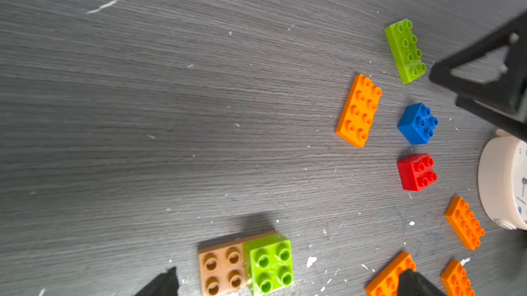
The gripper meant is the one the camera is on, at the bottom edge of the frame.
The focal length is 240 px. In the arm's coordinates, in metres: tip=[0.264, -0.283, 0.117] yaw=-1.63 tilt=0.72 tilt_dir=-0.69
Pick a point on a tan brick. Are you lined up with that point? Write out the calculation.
Tan brick: at (221, 269)
Going straight down, the gripper lands at: (223, 234)
Error right in the image ≈ -0.004 m
Error up in the image ≈ -0.021 m
Image right, in the arm's axes = (cos(yaw), sin(yaw)) = (cos(-1.63), sin(-1.63)) = (-0.059, -0.998)
Image up, in the arm's axes = (-sin(yaw), cos(yaw)) = (0.998, -0.059)
Move = error right × image right + error up × image up = -0.004 × (-0.059, -0.998) + (-0.021) × (0.998, -0.059) = (-0.021, 0.005) m
Target = tip + move = (0.264, -0.283) + (-0.021, 0.005) = (0.243, -0.278) m
Distance to move = √((-0.021)² + 0.005²) = 0.022 m
Lined up (within 0.02 m)? 0.022 ≥ 0.02, so no
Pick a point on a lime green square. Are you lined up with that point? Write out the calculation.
Lime green square: at (271, 265)
Going straight down, the gripper lands at: (223, 234)
Error right in the image ≈ 0.027 m
Error up in the image ≈ -0.017 m
Image right, in the arm's axes = (cos(yaw), sin(yaw)) = (cos(-1.63), sin(-1.63)) = (-0.059, -0.998)
Image up, in the arm's axes = (-sin(yaw), cos(yaw)) = (0.998, -0.059)
Move = error right × image right + error up × image up = 0.027 × (-0.059, -0.998) + (-0.017) × (0.998, -0.059) = (-0.019, -0.026) m
Target = tip + move = (0.264, -0.283) + (-0.019, -0.026) = (0.245, -0.309) m
Distance to move = √((-0.019)² + (-0.026)²) = 0.032 m
Lined up (within 0.02 m)? 0.032 ≥ 0.02, so no
